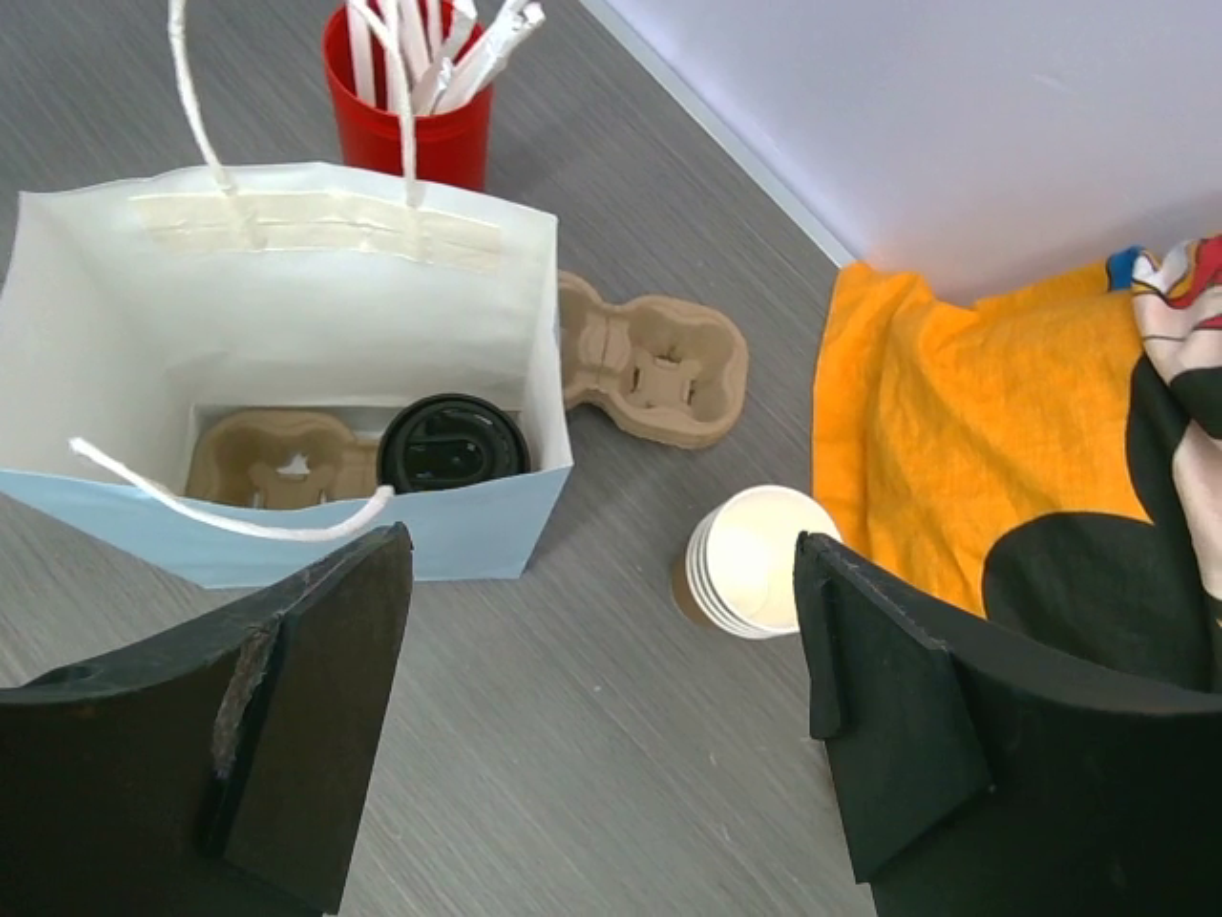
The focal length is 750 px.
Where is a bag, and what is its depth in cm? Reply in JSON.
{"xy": [172, 300], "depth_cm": 36.4}
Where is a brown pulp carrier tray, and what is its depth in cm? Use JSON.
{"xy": [659, 362], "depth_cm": 58.4}
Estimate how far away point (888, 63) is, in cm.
56.7
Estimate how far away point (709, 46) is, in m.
0.682
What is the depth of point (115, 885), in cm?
6.6
